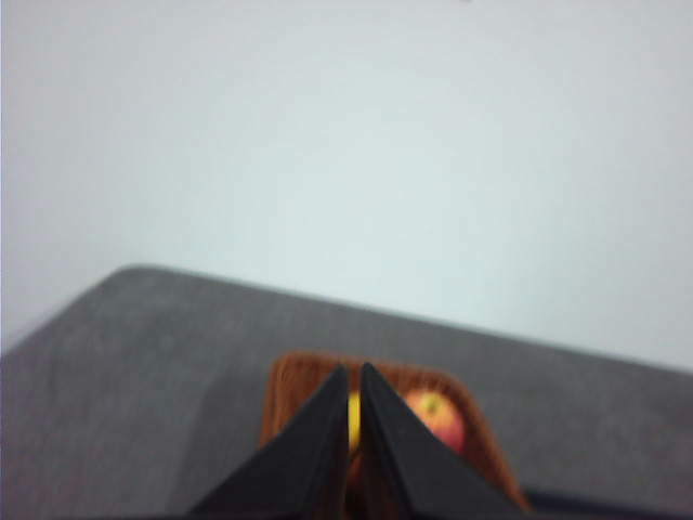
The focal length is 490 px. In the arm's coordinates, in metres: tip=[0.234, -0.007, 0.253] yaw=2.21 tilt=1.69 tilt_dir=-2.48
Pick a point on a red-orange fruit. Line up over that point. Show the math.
Red-orange fruit: pixel (439, 420)
Where the gripper would land: below the image
Offset right in the image ≈ 0.100 m
Offset up in the image ≈ 0.247 m
Image right, in the arm's axes = (cos(yaw), sin(yaw)) = (cos(2.21), sin(2.21)) = (-0.597, 0.803)
Image up, in the arm's axes = (-sin(yaw), cos(yaw)) = (-0.803, -0.597)
Move = offset right × image right + offset up × image up = 0.100 × (-0.597, 0.803) + 0.247 × (-0.803, -0.597) = (-0.258, -0.067) m
Target = tip + move = (0.234, -0.007) + (-0.258, -0.067) = (-0.024, -0.074) m
Length of the move = √((-0.258)² + (-0.067)²) = 0.267 m
Already lined up (within 0.02 m)? 0.267 ≥ 0.02, so no
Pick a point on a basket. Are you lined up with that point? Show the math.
Basket: pixel (293, 395)
Where the gripper would land: below the image
Offset right in the image ≈ -0.021 m
Offset up in the image ≈ 0.297 m
Image right, in the arm's axes = (cos(yaw), sin(yaw)) = (cos(2.21), sin(2.21)) = (-0.597, 0.803)
Image up, in the arm's axes = (-sin(yaw), cos(yaw)) = (-0.803, -0.597)
Move = offset right × image right + offset up × image up = -0.021 × (-0.597, 0.803) + 0.297 × (-0.803, -0.597) = (-0.226, -0.194) m
Target = tip + move = (0.234, -0.007) + (-0.226, -0.194) = (0.008, -0.201) m
Length of the move = √((-0.226)² + (-0.194)²) = 0.298 m
Lined up (within 0.02 m)? 0.298 ≥ 0.02, so no
